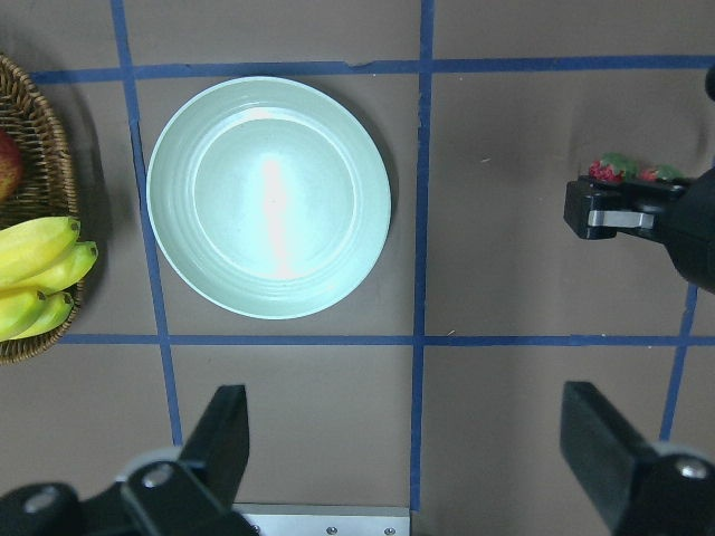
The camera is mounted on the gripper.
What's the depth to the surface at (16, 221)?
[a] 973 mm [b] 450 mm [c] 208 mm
b
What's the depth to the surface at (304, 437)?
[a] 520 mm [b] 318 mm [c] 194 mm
a
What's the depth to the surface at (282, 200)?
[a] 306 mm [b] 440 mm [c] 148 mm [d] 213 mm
b
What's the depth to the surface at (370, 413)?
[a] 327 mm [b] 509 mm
b
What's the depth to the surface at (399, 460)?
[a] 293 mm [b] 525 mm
b
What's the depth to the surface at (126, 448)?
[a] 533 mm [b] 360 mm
a
